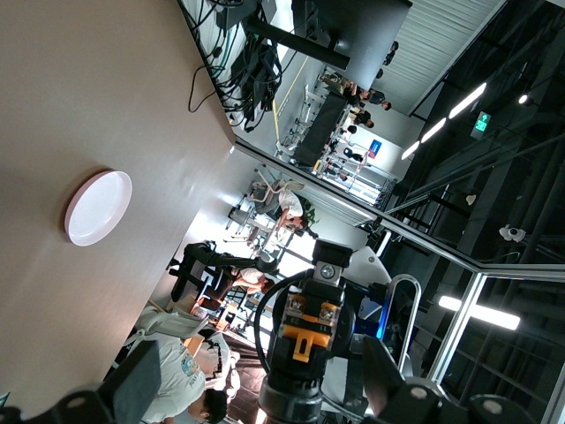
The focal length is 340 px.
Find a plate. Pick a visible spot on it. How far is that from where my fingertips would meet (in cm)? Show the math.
Where the fingertips would meet: at (263, 345), depth ≈ 16.4 cm
Plate: at (97, 208), depth ≈ 75.2 cm
Forward = object depth - fingertip depth = 75.2 - 16.4 = 58.8 cm
Right of the fingertips ≈ -40.5 cm
Down from the fingertips ≈ -8.0 cm
Total distance = √(forward² + right² + down²) = √(58.8² + (-40.5)² + (-8.0)²) = 71.8 cm
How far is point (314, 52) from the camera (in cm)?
100.5
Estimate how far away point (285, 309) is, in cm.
35.0
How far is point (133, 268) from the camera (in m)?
1.130
